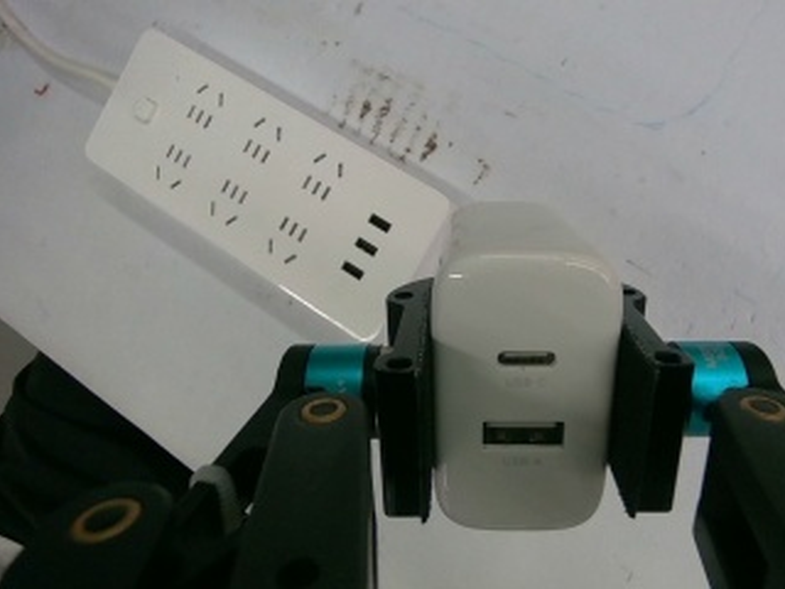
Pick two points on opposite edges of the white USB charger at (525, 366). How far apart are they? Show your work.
Actual size ≈ 3.0 cm
Edge pixels: (435, 366), (614, 366)
Apparent size = 614 − 435 = 179 px
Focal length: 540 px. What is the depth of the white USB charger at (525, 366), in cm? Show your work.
Depth = focal length × actual size ÷ apparent size = 540 × 3.0 ÷ 179 = 9.1 cm
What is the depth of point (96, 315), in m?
0.34
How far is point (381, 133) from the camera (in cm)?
30.2
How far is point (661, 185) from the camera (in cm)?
27.1
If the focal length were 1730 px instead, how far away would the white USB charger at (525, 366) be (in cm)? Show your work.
Depth = focal length × actual size ÷ apparent size = 1730 × 3.0 ÷ 179 = 29.0 cm
